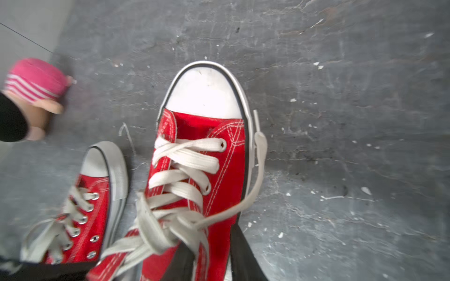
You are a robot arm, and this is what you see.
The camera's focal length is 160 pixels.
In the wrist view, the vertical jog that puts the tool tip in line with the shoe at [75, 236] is 11.2 cm down.
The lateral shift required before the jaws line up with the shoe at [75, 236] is 18.8 cm left.
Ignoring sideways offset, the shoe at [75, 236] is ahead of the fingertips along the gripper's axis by 7.0 cm.
